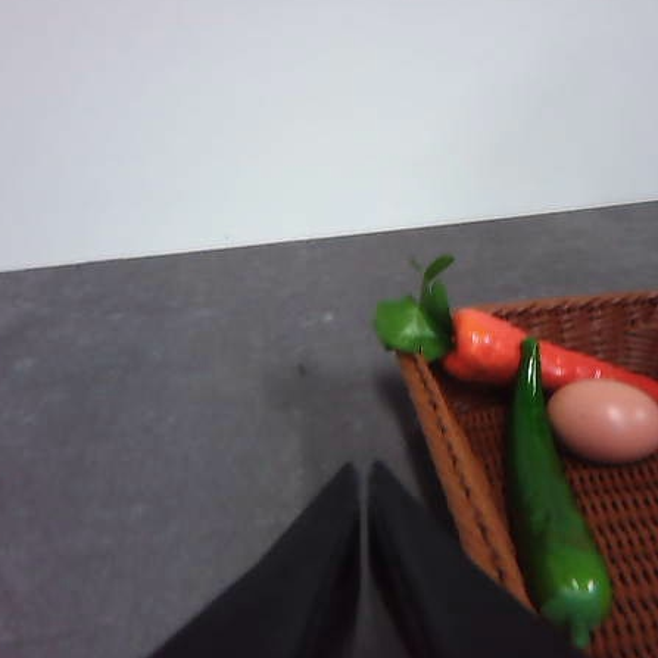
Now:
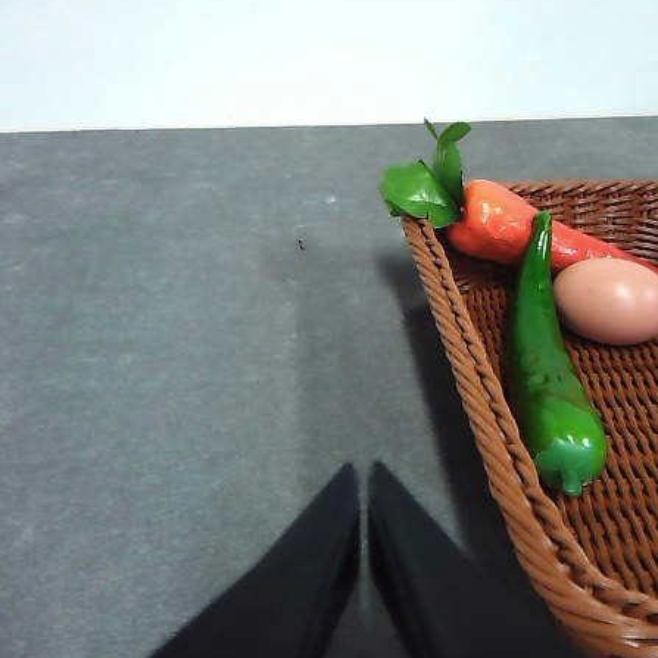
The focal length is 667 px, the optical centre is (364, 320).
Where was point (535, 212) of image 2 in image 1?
[522, 337]
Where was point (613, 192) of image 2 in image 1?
[595, 306]
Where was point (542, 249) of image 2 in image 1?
[532, 376]
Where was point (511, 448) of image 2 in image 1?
hidden
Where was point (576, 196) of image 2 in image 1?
[561, 313]
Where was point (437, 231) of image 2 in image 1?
[430, 364]
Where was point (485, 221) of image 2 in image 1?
[474, 351]
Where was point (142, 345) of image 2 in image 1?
[152, 494]
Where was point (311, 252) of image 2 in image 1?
[312, 378]
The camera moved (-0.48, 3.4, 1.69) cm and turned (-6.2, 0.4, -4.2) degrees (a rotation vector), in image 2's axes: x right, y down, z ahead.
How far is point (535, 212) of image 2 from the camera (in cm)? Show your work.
Same point in image 1: (522, 337)
Lens distortion: small
Corrected for the turn = (522, 337) rotated by (6.2, -0.4, 4.2) degrees = (518, 276)
Disparity in y = 276 - 212 = 64 px
Pixels from centre = 276 - 320 = -44 px
Depth = (focal length * move down - pixels from centre * move ahead) / disparity = (667 * 3.4 - (-44) * 1.69) / 64 = (2267.8 - (-74.36)) / 64 = 2342.16 / 64 = 36.6 cm
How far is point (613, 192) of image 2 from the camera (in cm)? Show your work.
Same point in image 1: (595, 306)
Lens distortion: small
Corrected for the turn = (595, 306) rotated by (6.2, -0.4, 4.2) degrees = (594, 250)
Disparity in y = 250 - 192 = 58 px
Pixels from centre = 250 - 320 = -70 px
Depth = (focal length * move down - pixels from centre * move ahead) / disparity = (667 * 3.4 - (-70) * 1.69) / 58 = (2267.8 - (-118.3)) / 58 = 2386.1 / 58 = 41.1 cm
